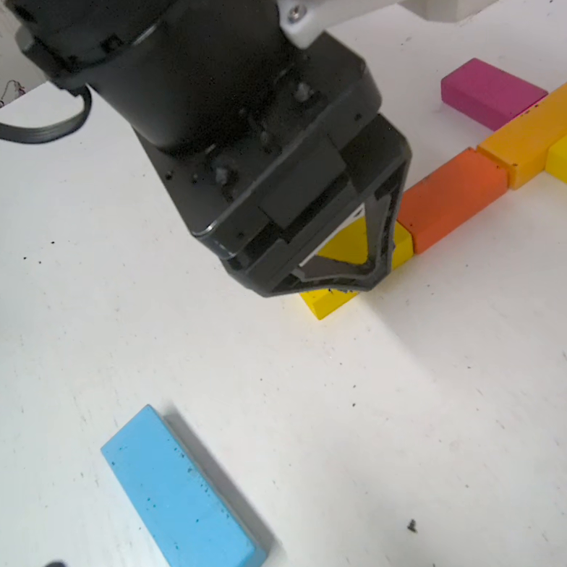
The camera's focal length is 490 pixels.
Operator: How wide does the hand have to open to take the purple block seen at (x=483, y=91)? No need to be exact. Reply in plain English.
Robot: The real-world width of the purple block seen at (x=483, y=91) is close to 35 millimeters.
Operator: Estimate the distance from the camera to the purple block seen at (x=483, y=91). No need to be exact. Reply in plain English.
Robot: The distance from the camera to the purple block seen at (x=483, y=91) comes out to 295 millimeters.
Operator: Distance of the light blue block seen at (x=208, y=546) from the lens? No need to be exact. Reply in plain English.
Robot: The light blue block seen at (x=208, y=546) sits 186 millimeters from the camera.
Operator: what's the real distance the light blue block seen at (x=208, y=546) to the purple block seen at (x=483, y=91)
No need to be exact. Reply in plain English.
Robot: The light blue block seen at (x=208, y=546) and the purple block seen at (x=483, y=91) sit about 276 millimeters from each other.
